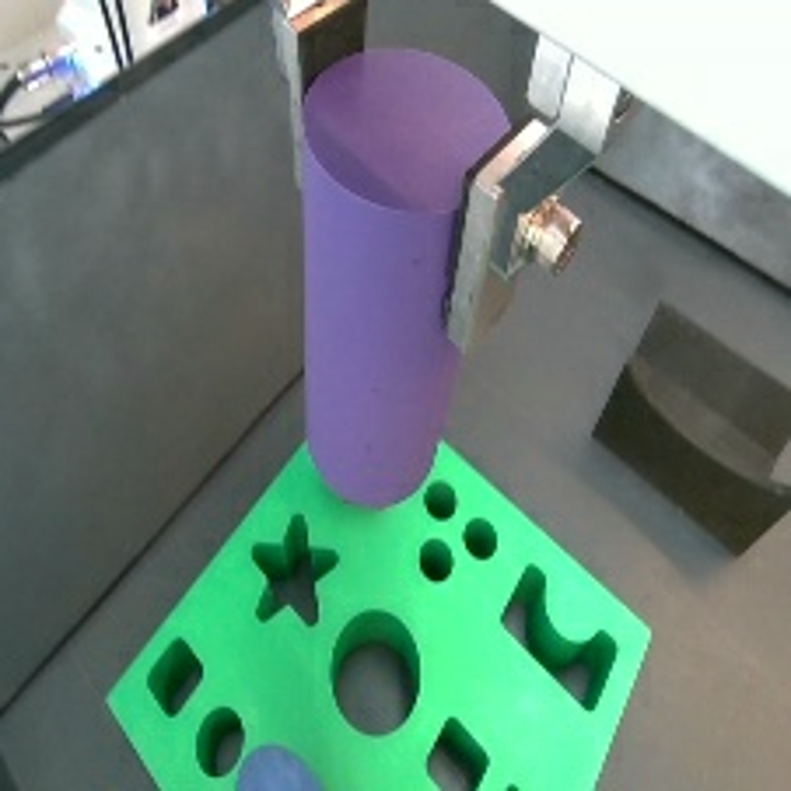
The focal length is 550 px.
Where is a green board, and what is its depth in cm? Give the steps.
Location: (523, 666)
Endpoints: (169, 617), (635, 617)
Span in pixels = 635 − 169 = 466 px
Actual span ≈ 28.3 cm
Depth = focal length × actual span ÷ span in pixels = 550 × 28.3 ÷ 466 = 33.4 cm
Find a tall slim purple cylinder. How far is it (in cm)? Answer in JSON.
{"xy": [393, 138], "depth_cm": 13.2}
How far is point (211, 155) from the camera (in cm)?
42.5
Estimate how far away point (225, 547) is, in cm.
35.3
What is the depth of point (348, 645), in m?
0.354
